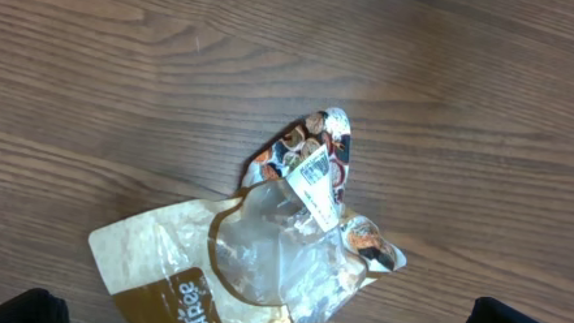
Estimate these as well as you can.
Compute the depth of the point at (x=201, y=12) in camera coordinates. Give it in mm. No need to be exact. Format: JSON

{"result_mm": 338}

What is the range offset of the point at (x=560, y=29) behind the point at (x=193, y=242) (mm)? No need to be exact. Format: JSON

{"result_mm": 122}

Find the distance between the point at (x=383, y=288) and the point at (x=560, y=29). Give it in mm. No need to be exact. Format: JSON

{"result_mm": 293}

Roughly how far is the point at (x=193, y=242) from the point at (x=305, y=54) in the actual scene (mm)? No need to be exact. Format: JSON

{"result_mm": 178}

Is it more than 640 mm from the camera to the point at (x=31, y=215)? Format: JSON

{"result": false}

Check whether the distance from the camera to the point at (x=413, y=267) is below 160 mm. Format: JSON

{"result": false}

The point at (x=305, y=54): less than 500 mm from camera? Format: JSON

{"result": true}

